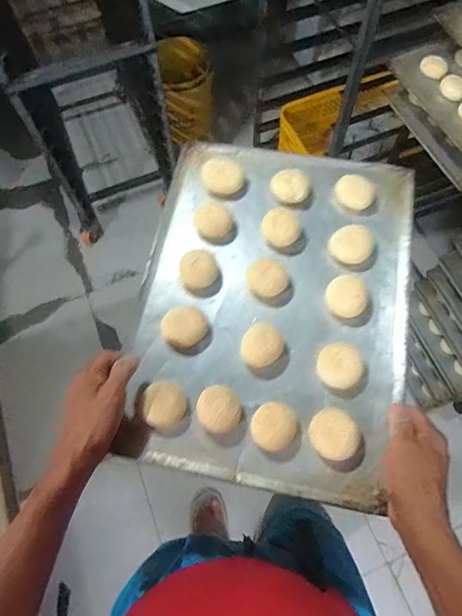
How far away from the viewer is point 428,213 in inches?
62.21

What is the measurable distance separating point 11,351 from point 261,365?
1314 mm

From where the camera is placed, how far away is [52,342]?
153.3 centimetres

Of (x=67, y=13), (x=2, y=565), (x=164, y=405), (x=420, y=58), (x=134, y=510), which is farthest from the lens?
(x=67, y=13)

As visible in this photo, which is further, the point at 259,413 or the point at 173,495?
the point at 173,495

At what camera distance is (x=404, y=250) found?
1.712 feet

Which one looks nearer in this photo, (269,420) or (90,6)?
(269,420)

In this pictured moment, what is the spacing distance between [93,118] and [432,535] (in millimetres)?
2037

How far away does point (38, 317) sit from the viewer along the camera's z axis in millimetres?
1513

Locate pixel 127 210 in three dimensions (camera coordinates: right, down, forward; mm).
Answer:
(-428, -402, 1677)

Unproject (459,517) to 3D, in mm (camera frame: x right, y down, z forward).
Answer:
(713, 652, 1263)

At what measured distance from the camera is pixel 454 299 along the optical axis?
3.488 ft

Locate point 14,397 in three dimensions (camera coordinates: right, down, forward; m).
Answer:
(-0.793, 0.329, 1.488)

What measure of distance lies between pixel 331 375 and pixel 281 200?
0.806 feet

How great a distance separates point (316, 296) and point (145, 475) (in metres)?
0.944

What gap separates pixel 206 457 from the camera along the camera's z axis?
456mm

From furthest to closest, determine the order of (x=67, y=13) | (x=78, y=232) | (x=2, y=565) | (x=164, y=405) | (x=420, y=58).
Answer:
(x=67, y=13) → (x=78, y=232) → (x=420, y=58) → (x=164, y=405) → (x=2, y=565)

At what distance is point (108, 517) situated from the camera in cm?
115.2

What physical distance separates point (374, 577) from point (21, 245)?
5.642ft

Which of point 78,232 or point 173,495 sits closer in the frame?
point 173,495

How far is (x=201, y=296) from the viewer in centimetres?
53.0

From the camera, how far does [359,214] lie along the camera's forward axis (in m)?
0.554

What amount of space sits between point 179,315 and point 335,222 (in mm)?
249
